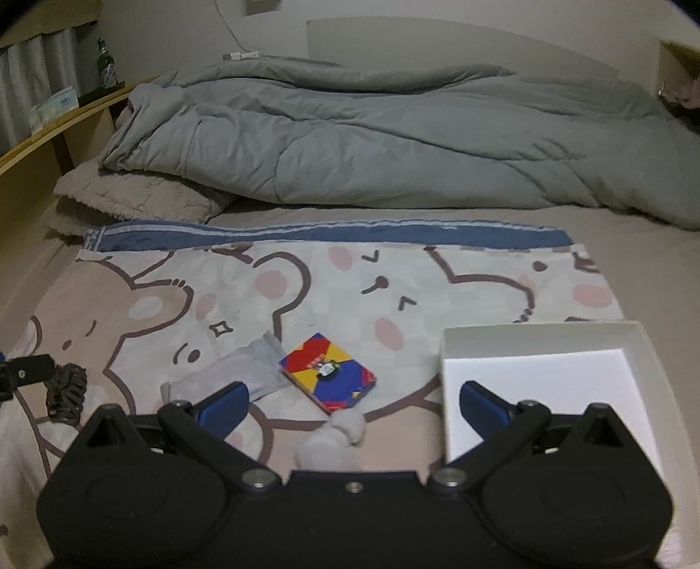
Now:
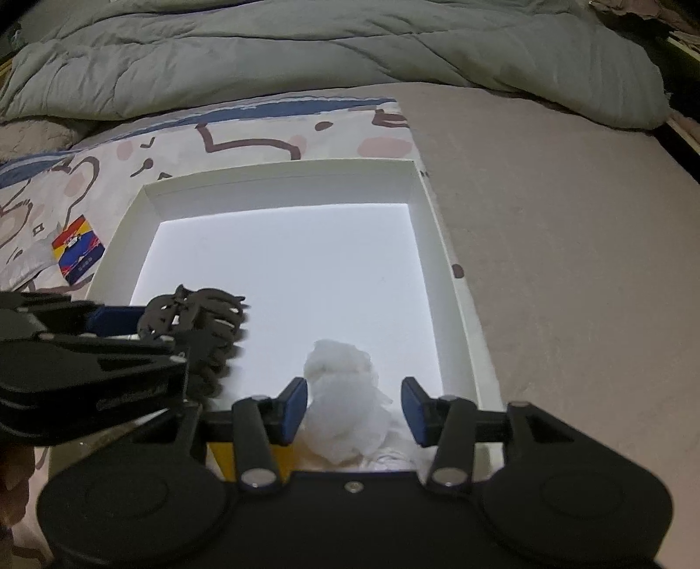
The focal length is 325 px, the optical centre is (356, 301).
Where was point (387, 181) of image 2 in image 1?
[617, 336]
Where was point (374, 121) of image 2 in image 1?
[576, 266]
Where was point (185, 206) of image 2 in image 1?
[474, 350]
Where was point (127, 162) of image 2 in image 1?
[350, 273]
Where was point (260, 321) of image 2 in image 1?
hidden
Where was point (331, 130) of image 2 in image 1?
[548, 273]
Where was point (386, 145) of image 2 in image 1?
[592, 292]
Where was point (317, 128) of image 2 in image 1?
[535, 268]
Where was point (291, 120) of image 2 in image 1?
[509, 255]
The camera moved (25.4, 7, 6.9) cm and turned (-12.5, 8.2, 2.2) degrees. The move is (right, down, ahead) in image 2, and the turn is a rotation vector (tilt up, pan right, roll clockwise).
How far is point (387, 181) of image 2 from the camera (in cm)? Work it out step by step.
Match in image 1: (617, 336)
Lens distortion: too large to triangulate
Depth by eye ≈ 28.6 cm
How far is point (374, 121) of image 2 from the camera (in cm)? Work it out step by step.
Match in image 1: (576, 266)
Lens distortion: too large to triangulate
Depth by eye ≈ 37.5 cm
